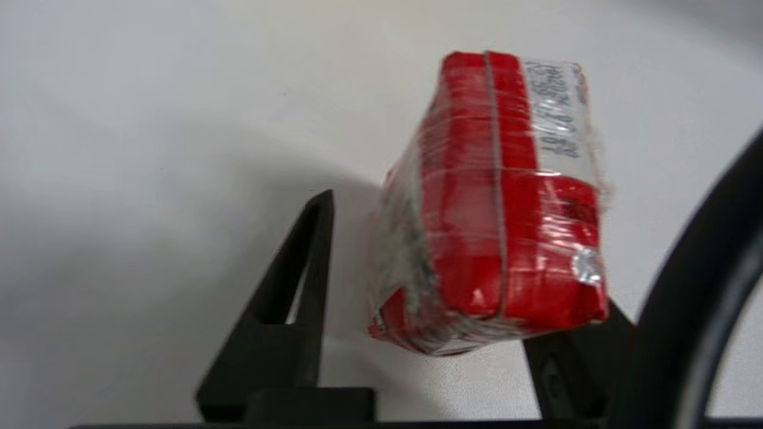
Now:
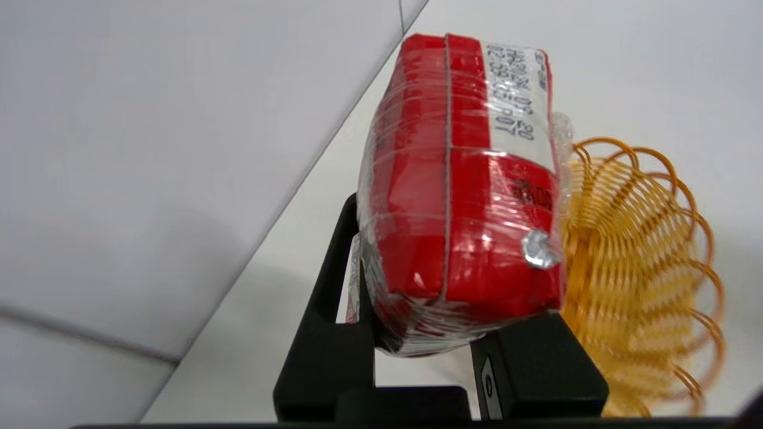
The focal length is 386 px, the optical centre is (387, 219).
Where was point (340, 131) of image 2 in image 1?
out of view
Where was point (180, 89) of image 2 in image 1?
out of view
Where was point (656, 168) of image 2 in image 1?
out of view
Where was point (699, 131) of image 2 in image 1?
out of view
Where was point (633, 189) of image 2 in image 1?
out of view
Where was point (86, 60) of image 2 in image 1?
out of view
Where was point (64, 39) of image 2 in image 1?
out of view
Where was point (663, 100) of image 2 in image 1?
out of view
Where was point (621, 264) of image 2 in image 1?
out of view
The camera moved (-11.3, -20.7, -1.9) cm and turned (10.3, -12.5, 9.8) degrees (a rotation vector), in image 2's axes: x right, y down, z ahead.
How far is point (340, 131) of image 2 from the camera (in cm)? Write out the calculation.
Match in image 1: out of view, so can't triangulate
Depth: about 38.7 cm
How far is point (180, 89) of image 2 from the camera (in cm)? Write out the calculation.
Match in image 1: out of view, so can't triangulate
Depth: about 22.0 cm
